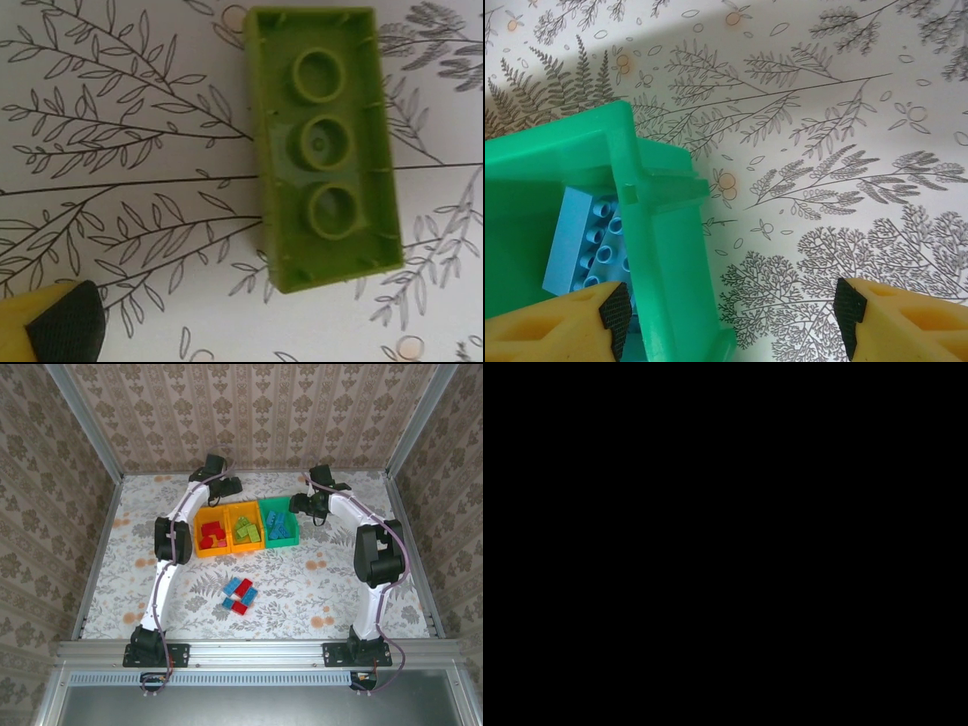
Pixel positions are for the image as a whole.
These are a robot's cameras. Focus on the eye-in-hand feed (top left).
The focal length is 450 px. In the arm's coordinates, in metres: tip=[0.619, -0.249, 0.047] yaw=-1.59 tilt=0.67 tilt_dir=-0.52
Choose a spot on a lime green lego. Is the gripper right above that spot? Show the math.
Lime green lego: pixel (320, 161)
Where the gripper would land: (288, 295)
Offset right in the picture ≈ 0.010 m
Offset up in the picture ≈ 0.029 m
Picture right, in the arm's axes = (cos(yaw), sin(yaw)) = (cos(-1.59), sin(-1.59)) = (-0.019, -1.000)
Picture up, in the arm's axes = (-sin(yaw), cos(yaw)) = (1.000, -0.019)
Move = offset right × picture right + offset up × picture up = 0.010 × (-0.019, -1.000) + 0.029 × (1.000, -0.019) = (0.029, -0.011) m
Target = tip + move = (0.619, -0.249) + (0.029, -0.011) = (0.648, -0.260) m
Distance to move = √(0.029² + (-0.011)²) = 0.031 m
Lined up (within 0.02 m)? 0.031 ≥ 0.02, so no
